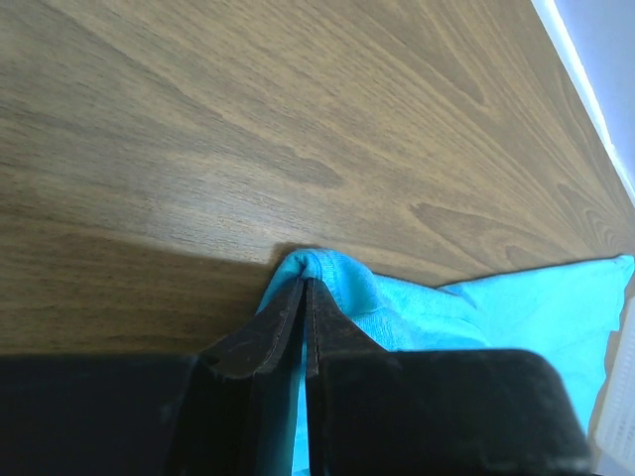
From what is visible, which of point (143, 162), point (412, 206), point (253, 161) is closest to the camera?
point (143, 162)

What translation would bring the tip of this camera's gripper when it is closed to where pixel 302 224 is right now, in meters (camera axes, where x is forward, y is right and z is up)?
(0.001, -0.001, 0.024)

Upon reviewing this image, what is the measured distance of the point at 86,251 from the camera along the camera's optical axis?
10.3cm

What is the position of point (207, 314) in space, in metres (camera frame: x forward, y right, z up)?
(0.131, -0.038, -0.024)

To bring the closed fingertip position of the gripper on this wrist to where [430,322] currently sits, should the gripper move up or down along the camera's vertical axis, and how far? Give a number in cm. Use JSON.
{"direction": "down", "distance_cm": 2.4}

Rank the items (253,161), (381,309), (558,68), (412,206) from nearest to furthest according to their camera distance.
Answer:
(253,161)
(381,309)
(412,206)
(558,68)

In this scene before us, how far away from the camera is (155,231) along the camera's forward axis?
0.114 meters

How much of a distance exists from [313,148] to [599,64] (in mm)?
301

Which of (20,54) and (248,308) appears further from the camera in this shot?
(248,308)

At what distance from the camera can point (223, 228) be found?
5.06 inches

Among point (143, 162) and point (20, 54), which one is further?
point (143, 162)

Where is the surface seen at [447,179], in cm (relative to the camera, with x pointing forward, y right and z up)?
(20.9, 6.9, 3.4)

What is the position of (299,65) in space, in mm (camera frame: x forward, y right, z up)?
(135, -7, 62)

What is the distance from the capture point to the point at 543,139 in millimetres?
281

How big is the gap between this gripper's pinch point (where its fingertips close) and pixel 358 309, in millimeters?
25

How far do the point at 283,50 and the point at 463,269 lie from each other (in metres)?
0.172

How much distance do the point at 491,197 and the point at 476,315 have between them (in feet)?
0.248

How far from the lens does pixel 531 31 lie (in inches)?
9.34

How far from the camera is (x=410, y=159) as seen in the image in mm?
185

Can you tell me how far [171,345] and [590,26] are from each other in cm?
34.3

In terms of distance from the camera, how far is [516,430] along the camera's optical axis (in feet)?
0.098

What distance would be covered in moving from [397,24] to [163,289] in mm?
140

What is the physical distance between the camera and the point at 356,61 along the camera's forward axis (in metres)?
0.151

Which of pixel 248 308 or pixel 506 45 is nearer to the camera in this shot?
pixel 248 308

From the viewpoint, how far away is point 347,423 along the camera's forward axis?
0.099 feet

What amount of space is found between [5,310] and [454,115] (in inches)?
7.92

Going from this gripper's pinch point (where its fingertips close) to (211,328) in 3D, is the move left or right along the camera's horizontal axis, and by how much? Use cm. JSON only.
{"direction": "left", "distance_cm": 3.1}
